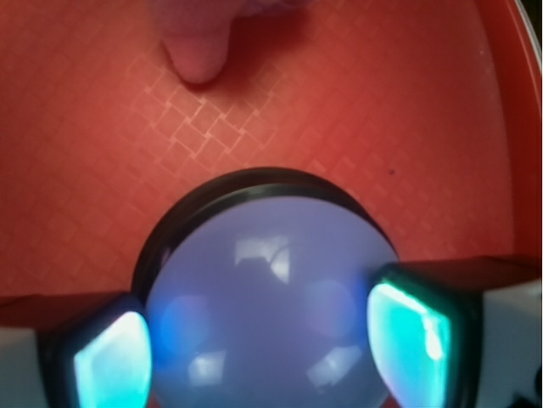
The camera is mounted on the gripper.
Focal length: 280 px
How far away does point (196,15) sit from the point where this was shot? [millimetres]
67 mm.
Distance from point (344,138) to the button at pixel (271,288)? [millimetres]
62 mm.
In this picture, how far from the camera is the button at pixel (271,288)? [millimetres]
67 mm.
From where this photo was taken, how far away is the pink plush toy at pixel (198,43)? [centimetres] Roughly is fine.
8 cm.
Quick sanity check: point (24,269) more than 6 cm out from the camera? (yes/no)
Yes.
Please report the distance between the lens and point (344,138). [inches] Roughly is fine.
4 in.
